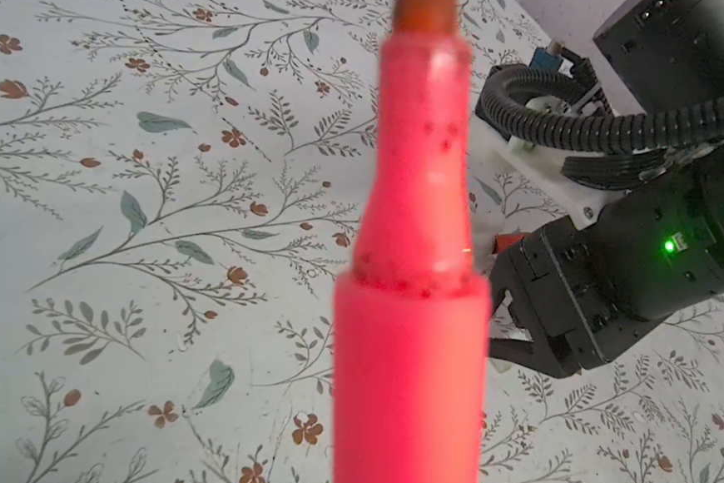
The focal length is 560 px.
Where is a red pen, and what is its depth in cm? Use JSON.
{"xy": [408, 410], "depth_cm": 5.2}
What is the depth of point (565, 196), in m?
0.27
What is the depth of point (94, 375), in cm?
25.8
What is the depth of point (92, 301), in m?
0.28
